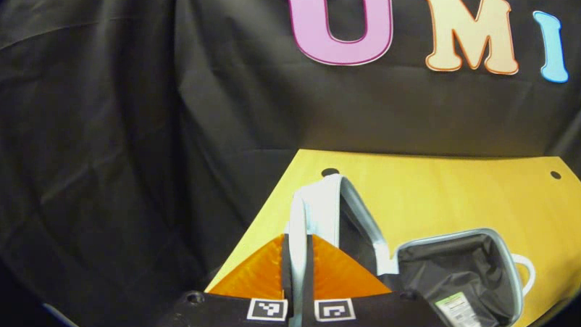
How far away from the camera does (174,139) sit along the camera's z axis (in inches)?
26.85

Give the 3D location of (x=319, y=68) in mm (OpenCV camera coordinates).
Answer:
(79, -299, 593)

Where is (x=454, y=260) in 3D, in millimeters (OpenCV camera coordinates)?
(306, 225, 326)

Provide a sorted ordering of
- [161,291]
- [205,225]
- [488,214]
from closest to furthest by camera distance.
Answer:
1. [488,214]
2. [161,291]
3. [205,225]

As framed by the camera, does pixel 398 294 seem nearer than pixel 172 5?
Yes

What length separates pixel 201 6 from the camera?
528 mm

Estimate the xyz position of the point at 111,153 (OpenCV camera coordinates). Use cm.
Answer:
(-45.2, -1.2, 45.9)

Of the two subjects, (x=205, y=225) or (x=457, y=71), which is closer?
(x=457, y=71)

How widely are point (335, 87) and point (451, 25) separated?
403 millimetres

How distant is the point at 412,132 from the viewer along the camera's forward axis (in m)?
0.637

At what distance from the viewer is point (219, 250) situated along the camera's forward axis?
3.059 ft

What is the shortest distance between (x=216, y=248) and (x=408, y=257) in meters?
0.810

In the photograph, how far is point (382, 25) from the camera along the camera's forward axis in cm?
44.9

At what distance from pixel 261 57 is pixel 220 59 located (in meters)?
0.149

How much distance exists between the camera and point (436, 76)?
498mm

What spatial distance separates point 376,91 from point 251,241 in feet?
1.786

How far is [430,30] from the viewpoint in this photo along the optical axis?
1.377ft

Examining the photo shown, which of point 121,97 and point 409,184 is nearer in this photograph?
point 121,97

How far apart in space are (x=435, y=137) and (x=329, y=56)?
17.03 inches

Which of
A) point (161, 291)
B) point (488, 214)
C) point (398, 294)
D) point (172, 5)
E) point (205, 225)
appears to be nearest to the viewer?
point (398, 294)

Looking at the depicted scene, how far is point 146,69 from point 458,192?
0.949 metres

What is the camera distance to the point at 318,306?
0.070 meters

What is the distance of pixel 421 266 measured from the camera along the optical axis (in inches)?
13.45
